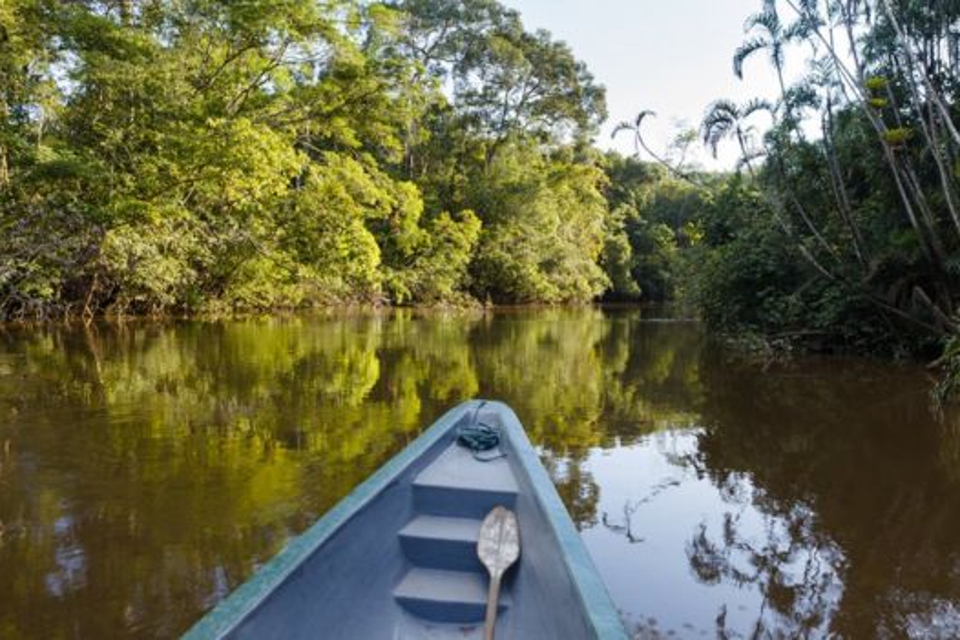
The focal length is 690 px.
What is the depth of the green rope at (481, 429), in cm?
330.1
